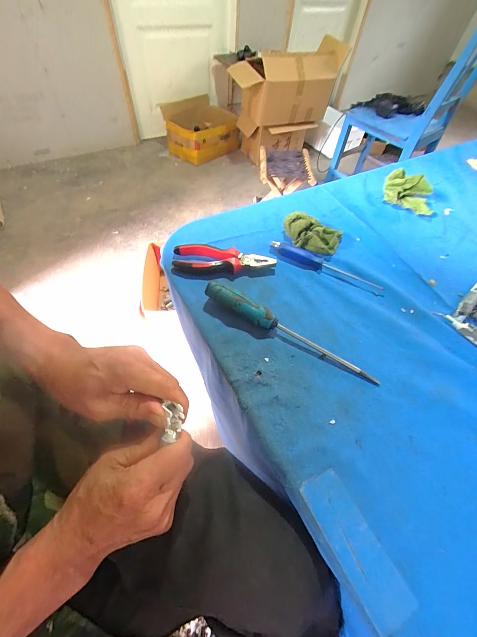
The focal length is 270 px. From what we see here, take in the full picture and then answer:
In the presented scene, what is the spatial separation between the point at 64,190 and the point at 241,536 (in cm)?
193.0

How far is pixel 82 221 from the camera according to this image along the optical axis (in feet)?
4.63

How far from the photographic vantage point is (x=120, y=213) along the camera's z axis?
1.60 metres

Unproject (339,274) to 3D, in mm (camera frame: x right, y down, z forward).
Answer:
(163, -71, 431)

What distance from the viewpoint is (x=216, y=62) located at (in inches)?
79.45

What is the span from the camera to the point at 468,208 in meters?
0.58

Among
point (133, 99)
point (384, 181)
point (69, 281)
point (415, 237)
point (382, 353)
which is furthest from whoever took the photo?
point (133, 99)

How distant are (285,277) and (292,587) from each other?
36.4 centimetres

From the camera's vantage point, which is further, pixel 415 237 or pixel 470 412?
pixel 415 237

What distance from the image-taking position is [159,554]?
0.27m

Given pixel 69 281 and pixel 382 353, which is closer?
pixel 382 353

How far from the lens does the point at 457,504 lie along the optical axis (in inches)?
10.44

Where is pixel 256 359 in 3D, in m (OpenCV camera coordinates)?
(0.023, 0.053, 0.341)

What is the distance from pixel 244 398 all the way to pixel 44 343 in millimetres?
217

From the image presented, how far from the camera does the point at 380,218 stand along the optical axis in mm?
534

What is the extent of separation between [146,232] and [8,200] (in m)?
0.75

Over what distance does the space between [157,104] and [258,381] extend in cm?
228.5

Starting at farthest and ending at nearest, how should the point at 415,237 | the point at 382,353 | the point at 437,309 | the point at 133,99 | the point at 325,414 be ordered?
the point at 133,99 → the point at 415,237 → the point at 437,309 → the point at 382,353 → the point at 325,414

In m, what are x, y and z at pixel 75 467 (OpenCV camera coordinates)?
(-0.174, 0.159, 0.285)

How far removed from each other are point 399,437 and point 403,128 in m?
1.79

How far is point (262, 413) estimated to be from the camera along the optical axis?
0.991ft

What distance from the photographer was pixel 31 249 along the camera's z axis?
1.30 meters

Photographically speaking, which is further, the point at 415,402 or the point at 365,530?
the point at 415,402
